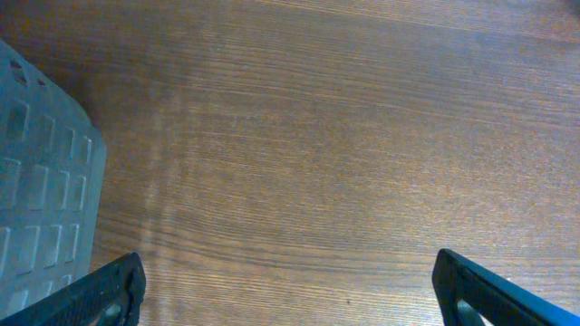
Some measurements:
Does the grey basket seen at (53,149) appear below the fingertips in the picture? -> No.
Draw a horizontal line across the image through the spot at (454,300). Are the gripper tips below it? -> No.
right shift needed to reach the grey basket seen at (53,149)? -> no
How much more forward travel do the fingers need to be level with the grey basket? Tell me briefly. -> 11.3 centimetres.
